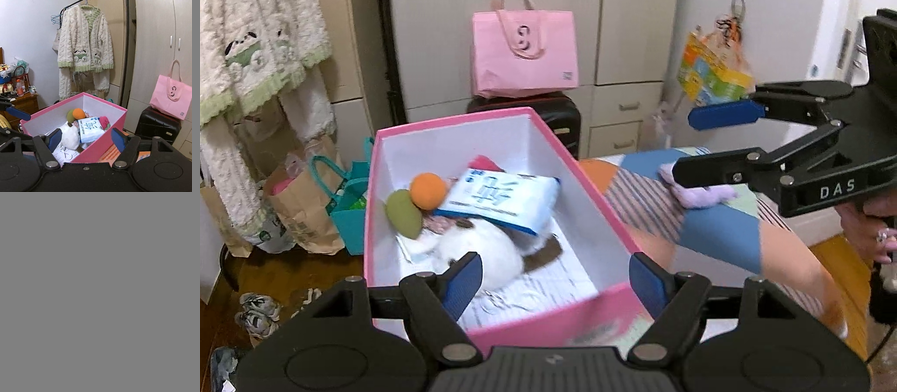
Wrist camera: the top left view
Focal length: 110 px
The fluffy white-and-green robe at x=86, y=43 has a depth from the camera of 37.0 inches.
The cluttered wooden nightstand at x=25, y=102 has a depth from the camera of 39.3 inches.
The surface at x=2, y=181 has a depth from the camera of 1.1 inches.
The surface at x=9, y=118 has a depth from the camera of 36.3 inches.
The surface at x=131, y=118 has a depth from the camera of 45.1 inches.
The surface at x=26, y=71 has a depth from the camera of 45.2 inches.
